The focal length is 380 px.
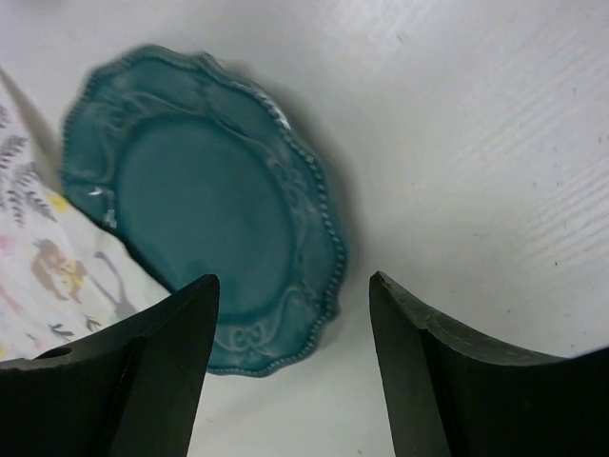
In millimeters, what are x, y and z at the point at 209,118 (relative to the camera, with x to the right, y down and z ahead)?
(-50, -59, 196)

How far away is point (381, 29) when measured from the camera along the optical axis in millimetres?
159

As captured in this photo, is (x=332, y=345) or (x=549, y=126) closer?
(x=549, y=126)

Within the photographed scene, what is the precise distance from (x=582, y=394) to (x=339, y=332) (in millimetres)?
198

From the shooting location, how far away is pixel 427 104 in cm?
16.3

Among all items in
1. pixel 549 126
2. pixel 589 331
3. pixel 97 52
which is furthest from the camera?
pixel 97 52

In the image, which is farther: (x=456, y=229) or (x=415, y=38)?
(x=456, y=229)

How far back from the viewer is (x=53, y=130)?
10.16 inches

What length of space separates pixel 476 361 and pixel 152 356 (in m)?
0.069

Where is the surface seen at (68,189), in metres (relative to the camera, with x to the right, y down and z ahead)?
(-0.157, -0.027, 0.247)

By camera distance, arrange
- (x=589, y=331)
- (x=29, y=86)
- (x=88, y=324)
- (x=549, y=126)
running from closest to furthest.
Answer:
1. (x=549, y=126)
2. (x=589, y=331)
3. (x=29, y=86)
4. (x=88, y=324)

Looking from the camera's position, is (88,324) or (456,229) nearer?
(456,229)

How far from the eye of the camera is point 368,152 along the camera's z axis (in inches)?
7.14

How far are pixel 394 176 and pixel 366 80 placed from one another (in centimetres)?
4.6

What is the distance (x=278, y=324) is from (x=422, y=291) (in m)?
0.087

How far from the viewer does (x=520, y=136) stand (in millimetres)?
154

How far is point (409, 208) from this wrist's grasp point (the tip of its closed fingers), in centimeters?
7.2

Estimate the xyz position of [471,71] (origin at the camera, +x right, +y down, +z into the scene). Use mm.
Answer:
(68, -65, 152)

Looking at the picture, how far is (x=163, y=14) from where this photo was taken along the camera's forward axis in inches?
7.63

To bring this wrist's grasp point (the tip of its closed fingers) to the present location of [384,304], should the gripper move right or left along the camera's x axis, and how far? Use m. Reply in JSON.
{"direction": "right", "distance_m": 0.030}

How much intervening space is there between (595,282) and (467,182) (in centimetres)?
7.1

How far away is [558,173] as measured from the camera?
15.4cm

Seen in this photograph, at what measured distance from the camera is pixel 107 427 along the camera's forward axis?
0.067m

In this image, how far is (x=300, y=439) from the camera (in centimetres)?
28.6

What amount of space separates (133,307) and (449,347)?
281 mm

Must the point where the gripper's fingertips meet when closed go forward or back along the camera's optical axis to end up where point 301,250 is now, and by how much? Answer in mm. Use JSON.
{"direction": "forward", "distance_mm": 52}

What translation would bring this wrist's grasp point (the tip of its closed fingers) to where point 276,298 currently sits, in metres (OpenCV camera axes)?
(-0.012, 0.020, 0.074)
